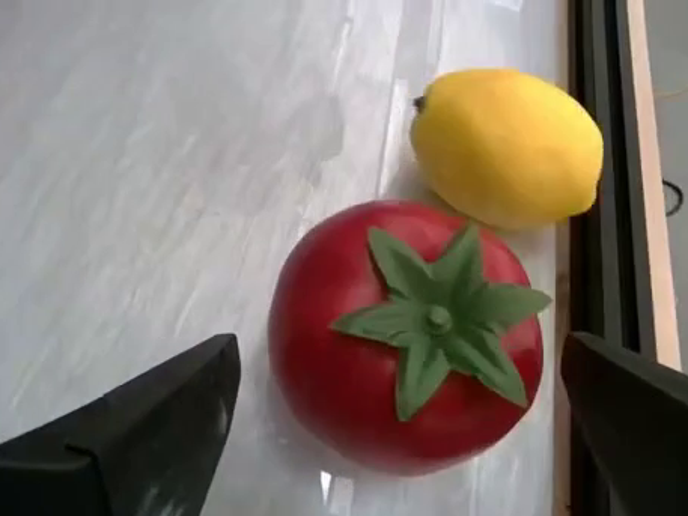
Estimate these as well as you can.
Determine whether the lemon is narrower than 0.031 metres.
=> no
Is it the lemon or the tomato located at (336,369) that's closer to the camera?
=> tomato
